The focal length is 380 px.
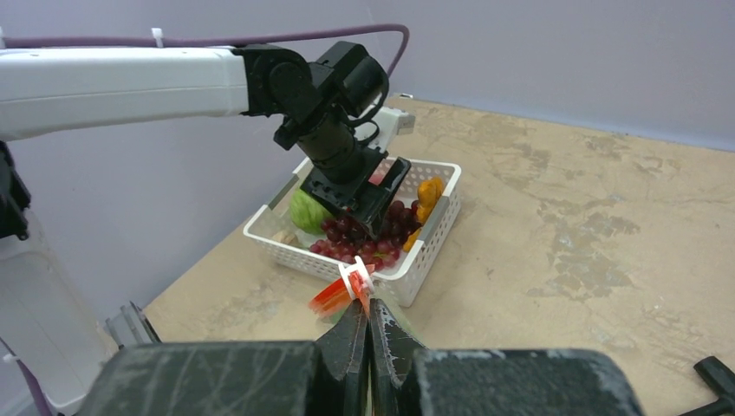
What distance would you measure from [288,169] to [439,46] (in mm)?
407

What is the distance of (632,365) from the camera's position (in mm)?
375

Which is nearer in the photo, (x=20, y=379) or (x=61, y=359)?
(x=61, y=359)

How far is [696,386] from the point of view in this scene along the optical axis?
1.140ft

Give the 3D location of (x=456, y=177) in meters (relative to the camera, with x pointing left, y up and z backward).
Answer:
(-0.115, 0.050, -0.527)

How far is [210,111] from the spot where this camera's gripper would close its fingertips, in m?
0.248

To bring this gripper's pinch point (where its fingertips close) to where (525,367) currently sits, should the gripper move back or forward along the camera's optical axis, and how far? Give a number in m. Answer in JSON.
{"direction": "back", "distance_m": 0.114}

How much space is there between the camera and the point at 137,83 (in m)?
0.278

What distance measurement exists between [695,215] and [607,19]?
0.294m

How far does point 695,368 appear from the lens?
1.153ft

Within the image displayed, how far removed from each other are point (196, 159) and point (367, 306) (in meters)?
0.653

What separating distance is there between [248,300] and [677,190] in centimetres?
64.0

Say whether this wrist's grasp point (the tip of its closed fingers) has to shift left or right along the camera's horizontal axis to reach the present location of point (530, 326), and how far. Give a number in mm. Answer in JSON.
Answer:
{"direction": "right", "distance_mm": 184}

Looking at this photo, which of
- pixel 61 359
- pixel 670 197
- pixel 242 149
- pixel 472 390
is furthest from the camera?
pixel 242 149

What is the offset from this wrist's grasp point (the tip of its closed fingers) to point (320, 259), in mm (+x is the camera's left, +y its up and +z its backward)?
(70, -27, -358)

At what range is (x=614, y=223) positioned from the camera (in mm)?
494

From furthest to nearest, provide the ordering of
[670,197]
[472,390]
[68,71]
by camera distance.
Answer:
[670,197] → [68,71] → [472,390]

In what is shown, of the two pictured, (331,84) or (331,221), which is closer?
(331,84)

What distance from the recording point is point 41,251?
296 millimetres

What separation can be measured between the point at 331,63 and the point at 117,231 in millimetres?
497

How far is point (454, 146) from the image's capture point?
71.6cm

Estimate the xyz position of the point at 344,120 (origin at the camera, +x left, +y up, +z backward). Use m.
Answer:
(0.032, 0.100, -0.408)

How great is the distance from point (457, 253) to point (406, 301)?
10.7 centimetres

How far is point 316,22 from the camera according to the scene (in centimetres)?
75.7

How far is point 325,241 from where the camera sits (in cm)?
58.2

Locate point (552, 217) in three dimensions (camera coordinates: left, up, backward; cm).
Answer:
(-25.3, -0.6, -53.1)

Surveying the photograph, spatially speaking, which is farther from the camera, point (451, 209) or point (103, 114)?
point (451, 209)
